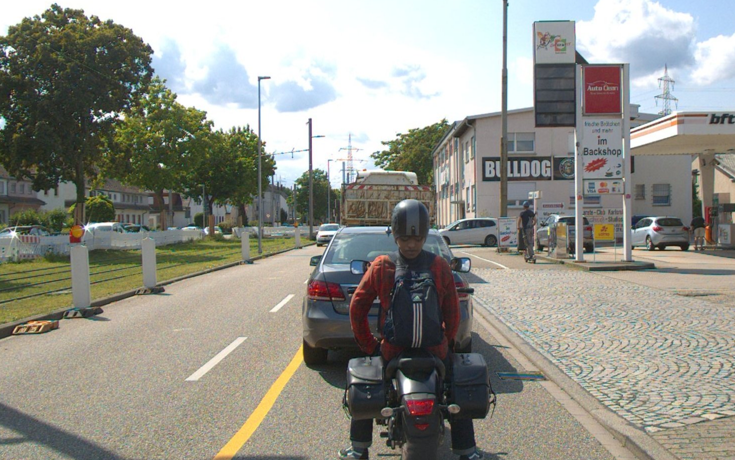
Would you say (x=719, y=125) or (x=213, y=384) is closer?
(x=213, y=384)

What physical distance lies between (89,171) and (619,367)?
42.6m

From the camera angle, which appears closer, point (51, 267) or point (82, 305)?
point (82, 305)

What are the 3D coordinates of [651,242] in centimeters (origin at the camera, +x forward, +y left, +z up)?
(3550, -1270, -53)

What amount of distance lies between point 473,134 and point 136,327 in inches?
1603

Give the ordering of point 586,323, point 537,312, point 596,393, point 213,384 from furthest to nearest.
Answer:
point 537,312 > point 586,323 > point 213,384 > point 596,393

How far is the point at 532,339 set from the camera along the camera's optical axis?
10635 millimetres

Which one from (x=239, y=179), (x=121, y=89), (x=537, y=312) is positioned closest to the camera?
(x=537, y=312)

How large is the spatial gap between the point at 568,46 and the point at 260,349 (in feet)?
60.1

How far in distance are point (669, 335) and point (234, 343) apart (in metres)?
5.52

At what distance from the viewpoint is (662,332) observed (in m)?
10.2

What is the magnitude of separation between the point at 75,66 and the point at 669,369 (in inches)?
1422

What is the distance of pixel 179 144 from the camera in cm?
5823

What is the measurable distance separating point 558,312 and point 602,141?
13482 millimetres

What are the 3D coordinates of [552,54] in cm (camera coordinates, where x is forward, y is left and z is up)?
(2521, -585, 527)

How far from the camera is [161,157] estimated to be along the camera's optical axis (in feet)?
184

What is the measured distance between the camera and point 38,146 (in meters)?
37.7

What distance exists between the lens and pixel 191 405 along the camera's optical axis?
7051mm

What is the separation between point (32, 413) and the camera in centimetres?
686

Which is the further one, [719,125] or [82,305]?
[719,125]

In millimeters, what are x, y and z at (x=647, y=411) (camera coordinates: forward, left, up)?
(6365, -2243, -1381)

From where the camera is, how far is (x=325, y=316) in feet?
26.0

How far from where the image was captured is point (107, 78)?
42474 mm
